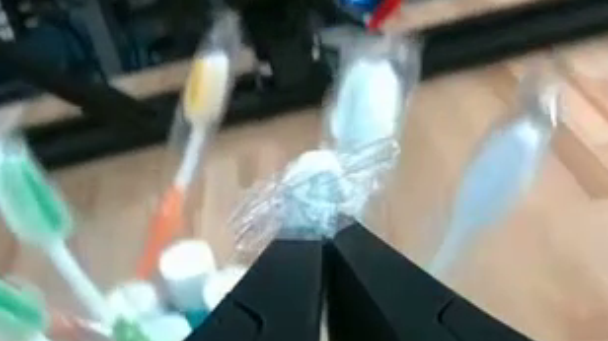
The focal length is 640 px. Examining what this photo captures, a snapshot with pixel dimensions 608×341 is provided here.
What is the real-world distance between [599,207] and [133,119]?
366 mm

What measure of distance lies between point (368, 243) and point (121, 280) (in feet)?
1.155

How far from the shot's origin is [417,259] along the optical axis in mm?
377

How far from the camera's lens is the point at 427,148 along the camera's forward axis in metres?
0.471

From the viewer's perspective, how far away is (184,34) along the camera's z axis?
14.21 inches

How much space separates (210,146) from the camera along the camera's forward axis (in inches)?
21.42

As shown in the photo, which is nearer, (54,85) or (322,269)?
(322,269)

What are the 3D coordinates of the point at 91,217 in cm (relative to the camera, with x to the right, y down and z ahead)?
(-16.3, 3.6, 49.0)

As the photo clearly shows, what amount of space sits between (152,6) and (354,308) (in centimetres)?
31.2

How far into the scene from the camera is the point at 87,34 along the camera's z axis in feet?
5.376

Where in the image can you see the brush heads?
[364, 109]

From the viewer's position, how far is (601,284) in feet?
1.098

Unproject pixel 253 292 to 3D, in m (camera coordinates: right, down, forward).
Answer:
(-0.006, 0.015, 0.079)

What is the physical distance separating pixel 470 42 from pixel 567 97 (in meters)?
0.111

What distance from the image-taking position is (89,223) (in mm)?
485

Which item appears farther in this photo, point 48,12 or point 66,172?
point 48,12

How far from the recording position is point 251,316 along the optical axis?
0.072 m

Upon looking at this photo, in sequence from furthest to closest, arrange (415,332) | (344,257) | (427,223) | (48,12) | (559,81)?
(48,12)
(559,81)
(427,223)
(344,257)
(415,332)
